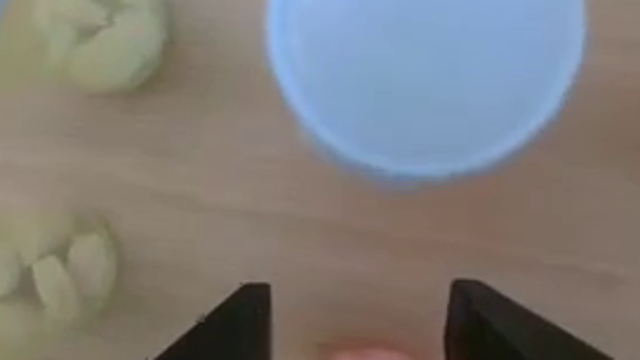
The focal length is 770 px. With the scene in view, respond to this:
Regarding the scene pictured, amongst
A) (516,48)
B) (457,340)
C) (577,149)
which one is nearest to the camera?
(516,48)

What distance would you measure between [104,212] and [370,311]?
0.172 feet

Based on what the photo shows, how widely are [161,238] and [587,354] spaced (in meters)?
0.082

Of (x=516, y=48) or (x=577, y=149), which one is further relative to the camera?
(x=577, y=149)

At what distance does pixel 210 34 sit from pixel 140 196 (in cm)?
3.3

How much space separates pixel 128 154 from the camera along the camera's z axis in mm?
140

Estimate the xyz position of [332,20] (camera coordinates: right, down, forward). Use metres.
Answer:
(0.001, -0.015, 0.071)

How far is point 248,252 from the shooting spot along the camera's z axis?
0.137 m

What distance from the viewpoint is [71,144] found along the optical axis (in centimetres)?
14.2

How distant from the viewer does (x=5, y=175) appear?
0.471ft

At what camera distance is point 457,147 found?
7.0cm

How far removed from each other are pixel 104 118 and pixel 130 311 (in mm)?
36

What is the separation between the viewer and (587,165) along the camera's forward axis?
13.0cm

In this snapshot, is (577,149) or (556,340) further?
(577,149)

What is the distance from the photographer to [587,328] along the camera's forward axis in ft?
0.428

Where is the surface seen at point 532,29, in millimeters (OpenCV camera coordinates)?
(19, -14, 69)

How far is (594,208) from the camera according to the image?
13.0 cm

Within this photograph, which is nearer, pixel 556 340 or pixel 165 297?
pixel 556 340

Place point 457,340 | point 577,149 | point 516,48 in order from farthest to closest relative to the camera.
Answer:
point 577,149, point 457,340, point 516,48

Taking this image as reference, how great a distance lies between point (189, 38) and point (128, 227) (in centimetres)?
3.7

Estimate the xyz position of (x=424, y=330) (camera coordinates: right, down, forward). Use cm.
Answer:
(1.8, 2.6, 13.4)

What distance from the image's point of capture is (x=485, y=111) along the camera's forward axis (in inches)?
2.75

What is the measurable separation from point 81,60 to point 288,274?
51 millimetres
